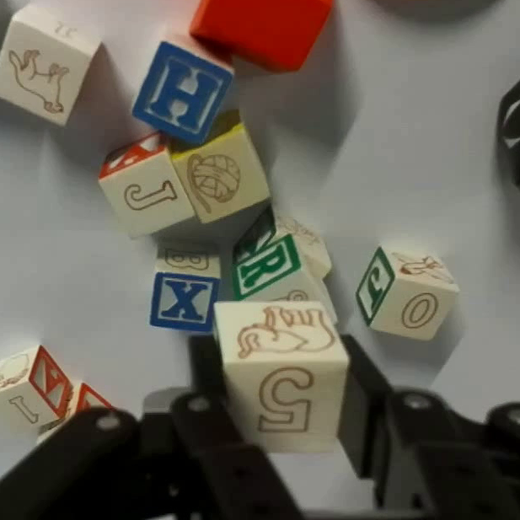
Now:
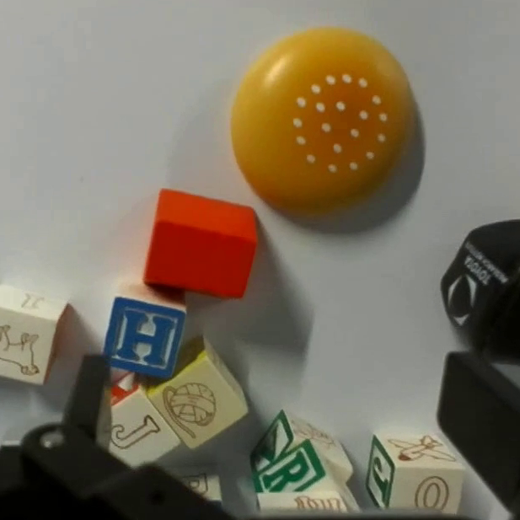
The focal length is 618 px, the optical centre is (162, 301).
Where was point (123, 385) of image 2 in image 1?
[146, 145]
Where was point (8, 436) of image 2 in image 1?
[15, 178]
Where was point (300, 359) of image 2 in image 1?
[332, 153]
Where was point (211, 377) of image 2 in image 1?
[242, 153]
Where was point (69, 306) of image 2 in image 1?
[103, 45]
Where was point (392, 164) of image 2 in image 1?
out of view
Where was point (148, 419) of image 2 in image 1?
[167, 184]
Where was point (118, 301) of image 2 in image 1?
[163, 46]
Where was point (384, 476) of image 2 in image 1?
[380, 285]
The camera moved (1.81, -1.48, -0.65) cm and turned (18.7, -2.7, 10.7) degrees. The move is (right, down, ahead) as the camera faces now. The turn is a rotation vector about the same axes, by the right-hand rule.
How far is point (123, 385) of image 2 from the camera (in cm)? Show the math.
Match in image 1: (146, 145)
Lens distortion: small
With the camera's turn undone = (146, 145) rotated by (-18.7, 2.7, -10.7) degrees = (166, 352)
Parallax in x = 166 - 123 = 43 px
Pixels from centre = 166 - 162 = 4 px
Depth = (focal length * move right - pixels from centre * move ahead) / parallax = (618 * 1.81 - 4 * (-0.65)) / 43 = (1118.58 - (-2.6)) / 43 = 1121.18 / 43 = 26.1 cm
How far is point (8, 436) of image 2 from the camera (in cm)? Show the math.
Match in image 1: (15, 178)
Lens distortion: small
With the camera's turn undone = (15, 178) rotated by (-18.7, 2.7, -10.7) degrees = (45, 407)
Parallax in x = 45 - 8 = 37 px
Pixels from centre = 45 - 162 = -117 px
Depth = (focal length * move right - pixels from centre * move ahead) / parallax = (618 * 1.81 - (-117) * (-0.65)) / 37 = (1118.58 - 76.05) / 37 = 1042.53 / 37 = 28.2 cm
